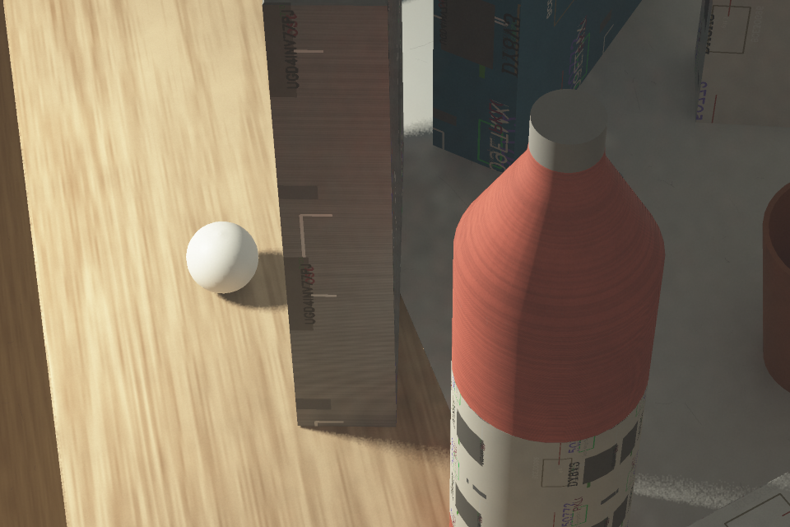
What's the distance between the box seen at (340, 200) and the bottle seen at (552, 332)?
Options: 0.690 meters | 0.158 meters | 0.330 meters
0.158 meters
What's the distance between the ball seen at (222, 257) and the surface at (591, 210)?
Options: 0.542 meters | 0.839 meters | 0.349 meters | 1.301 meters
0.349 meters
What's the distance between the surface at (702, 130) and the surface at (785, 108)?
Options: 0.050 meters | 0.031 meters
0.050 meters
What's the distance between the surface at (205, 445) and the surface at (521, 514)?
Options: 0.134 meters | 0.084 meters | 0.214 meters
0.214 meters
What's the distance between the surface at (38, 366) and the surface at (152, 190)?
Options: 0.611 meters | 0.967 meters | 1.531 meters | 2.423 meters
0.967 meters
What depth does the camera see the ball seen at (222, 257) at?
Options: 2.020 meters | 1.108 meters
1.108 meters
